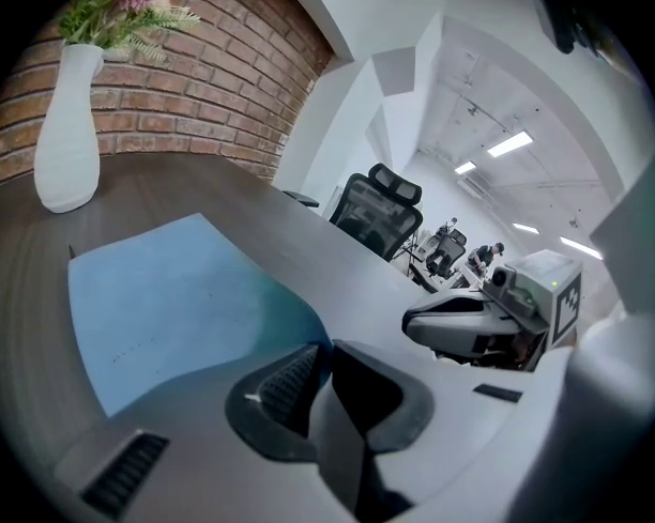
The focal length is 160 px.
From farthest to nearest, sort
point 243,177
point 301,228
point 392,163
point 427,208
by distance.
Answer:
point 427,208
point 392,163
point 243,177
point 301,228

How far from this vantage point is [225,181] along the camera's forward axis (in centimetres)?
32.2

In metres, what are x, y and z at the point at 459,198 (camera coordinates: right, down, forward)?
(4.027, -1.933, 3.975)

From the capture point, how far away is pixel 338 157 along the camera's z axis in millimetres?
875

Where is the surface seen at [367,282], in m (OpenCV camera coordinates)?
(0.069, 0.037, 0.272)

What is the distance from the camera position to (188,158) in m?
0.337

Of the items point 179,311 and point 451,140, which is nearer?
point 179,311

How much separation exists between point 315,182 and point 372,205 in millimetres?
374

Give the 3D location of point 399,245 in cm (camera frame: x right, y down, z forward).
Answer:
(43.7, -9.8, 93.2)

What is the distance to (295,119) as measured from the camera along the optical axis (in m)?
0.655

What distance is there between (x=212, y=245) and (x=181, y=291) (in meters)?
0.070

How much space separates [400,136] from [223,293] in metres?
2.678

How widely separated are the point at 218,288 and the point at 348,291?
6.39 inches

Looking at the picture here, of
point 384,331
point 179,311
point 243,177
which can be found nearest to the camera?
point 179,311

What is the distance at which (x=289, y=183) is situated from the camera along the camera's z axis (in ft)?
2.626

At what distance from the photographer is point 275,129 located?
2.011ft

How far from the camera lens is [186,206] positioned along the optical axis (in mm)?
188

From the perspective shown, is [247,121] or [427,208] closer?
[247,121]

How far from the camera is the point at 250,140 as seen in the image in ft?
1.819

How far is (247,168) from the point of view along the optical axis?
63.8 centimetres

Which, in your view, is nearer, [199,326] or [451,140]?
[199,326]

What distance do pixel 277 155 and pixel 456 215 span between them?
5.451 metres

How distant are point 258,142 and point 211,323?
0.792 meters
